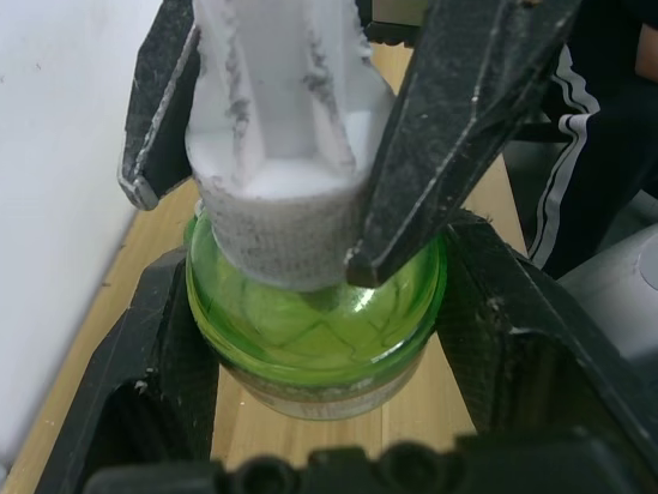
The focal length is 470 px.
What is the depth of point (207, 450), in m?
0.074
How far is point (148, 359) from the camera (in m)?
0.063
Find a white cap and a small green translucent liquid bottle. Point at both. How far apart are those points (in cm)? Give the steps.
White cap: pixel (291, 108), depth ≈ 5.5 cm
Small green translucent liquid bottle: pixel (324, 354), depth ≈ 6.8 cm
Difference in the image plane ≈ 3.3 cm
Depth difference = 6.8 − 5.5 = 1.3 cm
Total distance = √(difference in the image plane² + depth difference²) = √(3.3² + 1.3²) = 3.5 cm
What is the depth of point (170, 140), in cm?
6.5
